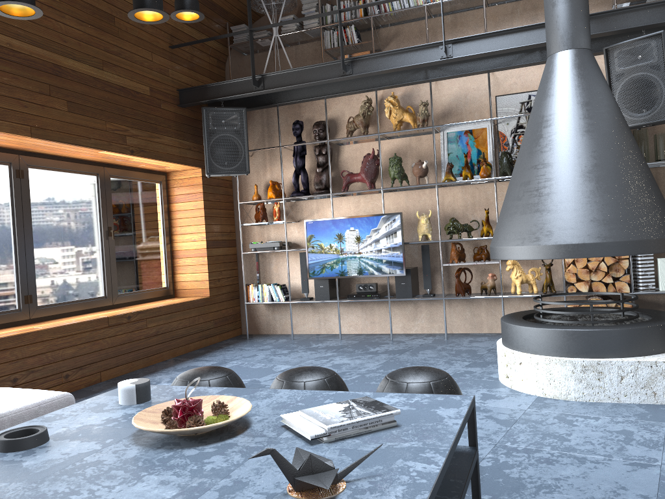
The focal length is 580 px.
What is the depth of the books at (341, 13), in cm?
617.3
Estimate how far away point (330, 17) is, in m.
6.257
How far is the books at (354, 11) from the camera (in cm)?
612.3
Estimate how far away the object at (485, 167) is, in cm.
571.2
